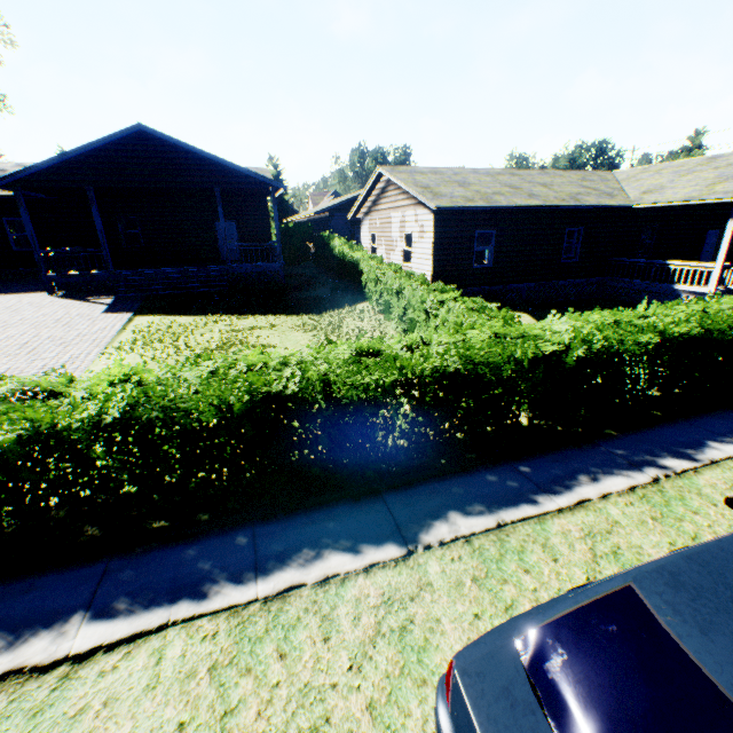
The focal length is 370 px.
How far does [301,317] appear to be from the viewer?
14.1 m

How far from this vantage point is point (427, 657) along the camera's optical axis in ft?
10.7

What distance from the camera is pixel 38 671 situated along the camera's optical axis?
10.7ft

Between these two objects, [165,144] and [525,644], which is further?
[165,144]

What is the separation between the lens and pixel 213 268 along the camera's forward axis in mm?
17453

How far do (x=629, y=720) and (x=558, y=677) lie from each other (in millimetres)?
332

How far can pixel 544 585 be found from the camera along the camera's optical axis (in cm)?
390

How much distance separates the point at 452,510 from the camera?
499 cm

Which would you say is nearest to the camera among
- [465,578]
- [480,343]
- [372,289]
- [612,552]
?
[465,578]

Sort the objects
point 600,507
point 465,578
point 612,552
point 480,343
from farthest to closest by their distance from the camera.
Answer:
point 480,343, point 600,507, point 612,552, point 465,578

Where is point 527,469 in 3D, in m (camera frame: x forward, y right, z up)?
(5.79, 2.54, -1.62)

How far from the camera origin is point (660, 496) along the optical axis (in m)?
5.13

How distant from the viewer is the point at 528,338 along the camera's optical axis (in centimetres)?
585

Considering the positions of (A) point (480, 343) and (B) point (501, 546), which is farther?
(A) point (480, 343)

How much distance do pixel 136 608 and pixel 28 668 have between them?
85cm

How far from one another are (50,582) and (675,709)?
18.3 feet

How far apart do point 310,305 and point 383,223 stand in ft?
26.8

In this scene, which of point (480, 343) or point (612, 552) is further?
point (480, 343)

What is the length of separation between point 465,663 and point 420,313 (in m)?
9.89

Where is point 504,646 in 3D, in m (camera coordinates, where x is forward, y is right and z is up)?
(2.29, 0.86, -1.75)

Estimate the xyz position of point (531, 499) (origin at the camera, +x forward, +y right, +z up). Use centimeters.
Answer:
(514, 232, -187)

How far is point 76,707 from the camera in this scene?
118 inches

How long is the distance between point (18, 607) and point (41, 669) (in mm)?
936
